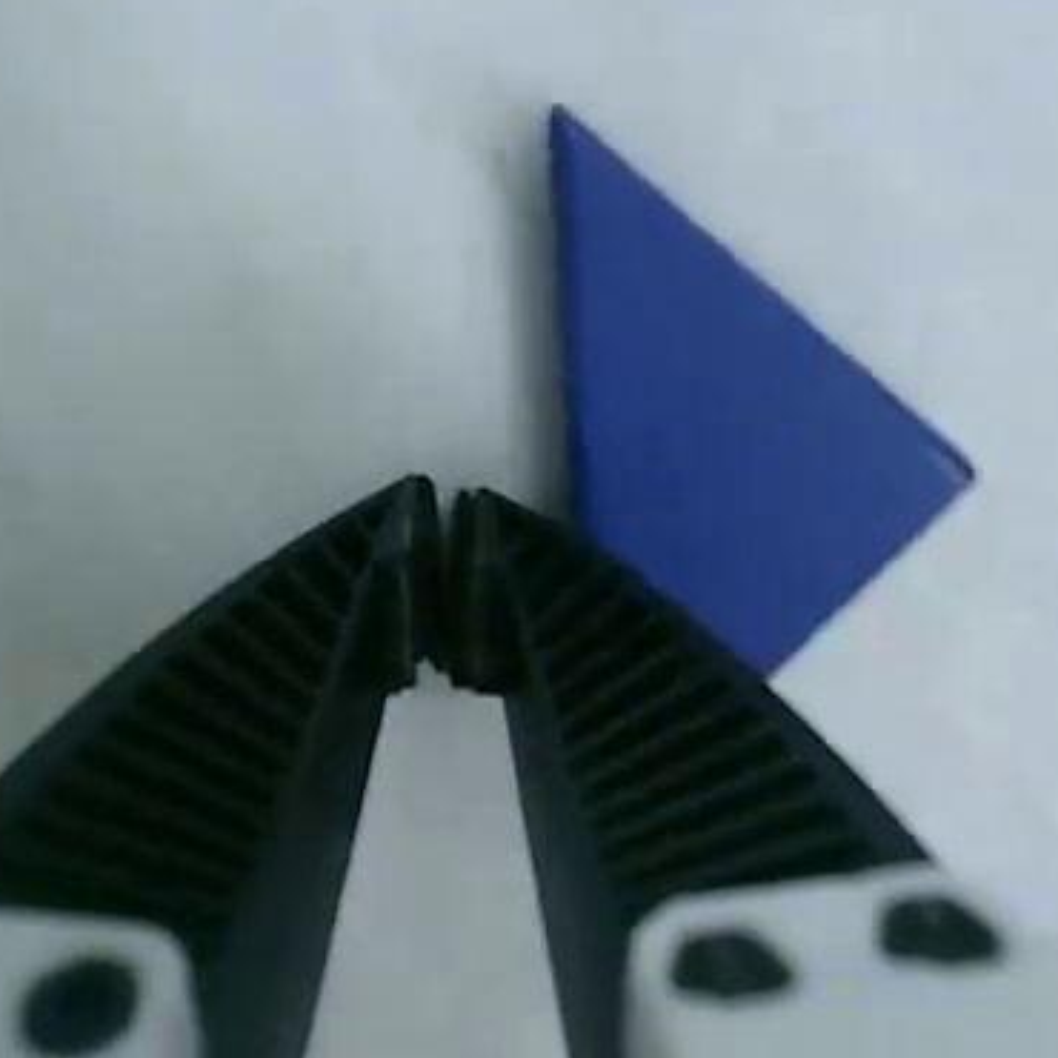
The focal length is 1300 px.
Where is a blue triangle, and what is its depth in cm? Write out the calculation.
Location: (750, 470)
Edges: (575, 511), (769, 288)
Apparent size = √((769 - 575)² + (511 - 288)²) = 296 px
Actual size ≈ 2.9 cm
Depth = focal length · actual size / apparent size = 1300 · 2.9 / 296 = 12.7 cm
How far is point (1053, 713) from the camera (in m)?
0.137
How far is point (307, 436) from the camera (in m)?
0.133
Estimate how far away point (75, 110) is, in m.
0.124
